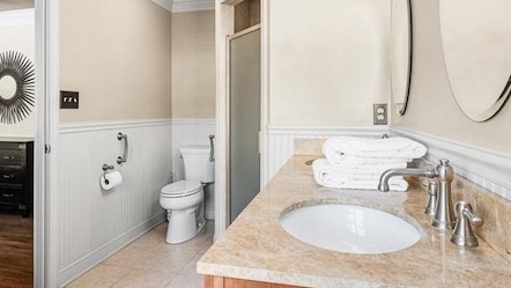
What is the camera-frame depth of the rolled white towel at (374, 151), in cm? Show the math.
Edges: (321, 149), (427, 151)
True size parallel to the image plane: about 38.6 cm
Size in pixels = sqrt((427 - 321)^2 + (151 - 149)^2) = 106 px
Focal length: about 330 px
Depth = focal length * true size / size in pixels = 330 * 38.6 / 106 = 120.2 cm
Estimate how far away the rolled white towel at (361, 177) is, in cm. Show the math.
Edges: (312, 171), (408, 184)
True size parallel to the image plane: about 35.4 cm
Size in pixels = sqrt((408 - 312)^2 + (184 - 171)^2) = 97 px
Depth = focal length * true size / size in pixels = 330 * 35.4 / 97 = 120.4 cm
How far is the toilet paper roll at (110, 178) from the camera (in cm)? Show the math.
Edges: (99, 179), (122, 179)
True size parallel to the image plane: about 17.4 cm
Size in pixels = 122 - 99 = 23 px
Depth = focal length * true size / size in pixels = 330 * 17.4 / 23 = 249.7 cm
